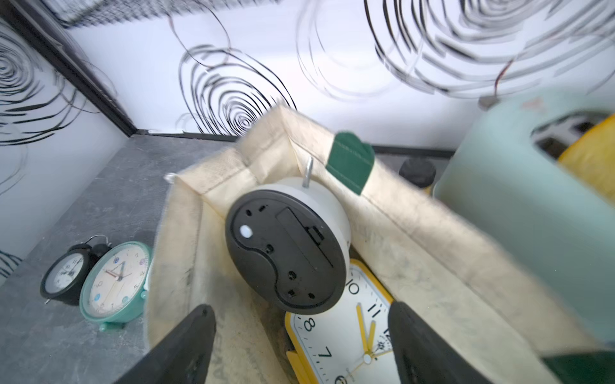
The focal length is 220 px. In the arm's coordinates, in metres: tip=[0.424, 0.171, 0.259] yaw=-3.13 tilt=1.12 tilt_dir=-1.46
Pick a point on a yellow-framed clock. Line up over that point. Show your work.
Yellow-framed clock: pixel (348, 336)
Spot straight below the gripper: (332, 340)
Gap right in the picture ~ 0.016 m
Gap up in the picture ~ 0.003 m
Picture right, in the arm's axes = (cos(yaw), sin(yaw)) = (cos(-3.13), sin(-3.13)) = (-1.000, -0.012)
Picture up, in the arm's axes = (-sin(yaw), cos(yaw)) = (0.012, -1.000)
Move = gap right * picture right + gap up * picture up = 0.016 * (-1.000, -0.012) + 0.003 * (0.012, -1.000) = (-0.016, -0.003) m
Target = tip + move = (0.424, 0.171) + (-0.016, -0.003) = (0.408, 0.168) m
Length of the move = sqrt((-0.016)**2 + (-0.003)**2) = 0.016 m
Lined up to begin with (within 0.02 m)? 0.016 < 0.02, so yes
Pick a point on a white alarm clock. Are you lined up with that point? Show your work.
White alarm clock: pixel (286, 245)
Spot straight below the gripper: (332, 340)
Gap right in the picture ~ -0.026 m
Gap up in the picture ~ 0.056 m
Picture right, in the arm's axes = (cos(yaw), sin(yaw)) = (cos(-3.13), sin(-3.13)) = (-1.000, -0.012)
Picture up, in the arm's axes = (-sin(yaw), cos(yaw)) = (0.012, -1.000)
Move = gap right * picture right + gap up * picture up = -0.026 * (-1.000, -0.012) + 0.056 * (0.012, -1.000) = (0.027, -0.056) m
Target = tip + move = (0.424, 0.171) + (0.027, -0.056) = (0.451, 0.115) m
Length of the move = sqrt(0.027**2 + (-0.056)**2) = 0.062 m
Lined up (within 0.02 m)? 0.062 >= 0.02, so no
